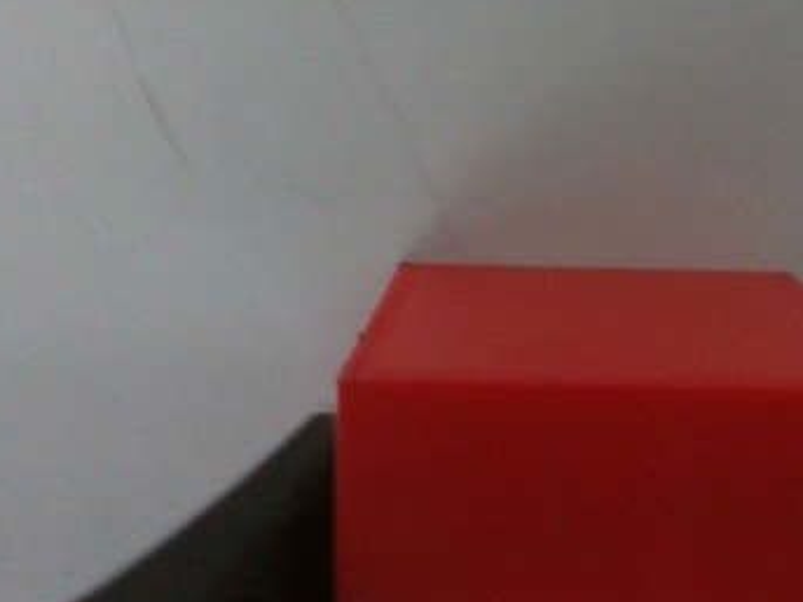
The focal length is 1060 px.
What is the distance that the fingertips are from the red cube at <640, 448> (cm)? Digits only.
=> 3.3
